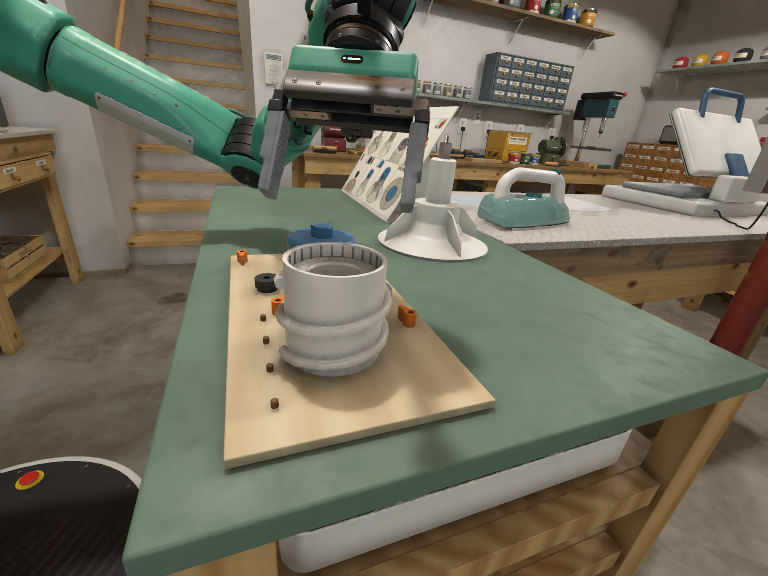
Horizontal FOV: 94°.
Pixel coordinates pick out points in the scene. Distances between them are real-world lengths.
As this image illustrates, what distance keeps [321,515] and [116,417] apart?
59.03 inches

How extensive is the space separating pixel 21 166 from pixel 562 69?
3.480 metres

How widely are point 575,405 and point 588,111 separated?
3.358 m

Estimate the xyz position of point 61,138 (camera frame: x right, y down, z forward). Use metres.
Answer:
(-1.850, -0.858, 2.052)

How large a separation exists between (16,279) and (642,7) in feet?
15.730

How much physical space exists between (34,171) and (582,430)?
246.5 centimetres

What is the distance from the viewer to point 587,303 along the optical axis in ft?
1.707

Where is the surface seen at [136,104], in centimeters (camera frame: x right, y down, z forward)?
(-37.0, -27.4, 53.4)

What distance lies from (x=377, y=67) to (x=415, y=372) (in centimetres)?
26.5

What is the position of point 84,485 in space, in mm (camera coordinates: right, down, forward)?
(-675, 445, 806)

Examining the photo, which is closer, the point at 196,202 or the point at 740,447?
the point at 740,447

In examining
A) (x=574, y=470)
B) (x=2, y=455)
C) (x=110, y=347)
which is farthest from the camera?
(x=110, y=347)

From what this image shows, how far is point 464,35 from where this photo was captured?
2601 millimetres

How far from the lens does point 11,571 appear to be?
2.128 feet

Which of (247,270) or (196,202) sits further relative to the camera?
(196,202)

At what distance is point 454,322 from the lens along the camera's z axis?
435 millimetres

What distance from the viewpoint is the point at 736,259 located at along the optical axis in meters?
1.180

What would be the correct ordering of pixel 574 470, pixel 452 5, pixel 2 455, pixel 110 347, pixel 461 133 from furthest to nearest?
1. pixel 461 133
2. pixel 452 5
3. pixel 110 347
4. pixel 2 455
5. pixel 574 470

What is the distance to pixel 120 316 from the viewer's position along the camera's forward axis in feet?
6.427

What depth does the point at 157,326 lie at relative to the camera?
1.899 metres

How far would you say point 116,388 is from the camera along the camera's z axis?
4.795 ft

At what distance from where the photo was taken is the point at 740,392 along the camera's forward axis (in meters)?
0.384

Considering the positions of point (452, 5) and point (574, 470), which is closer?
point (574, 470)
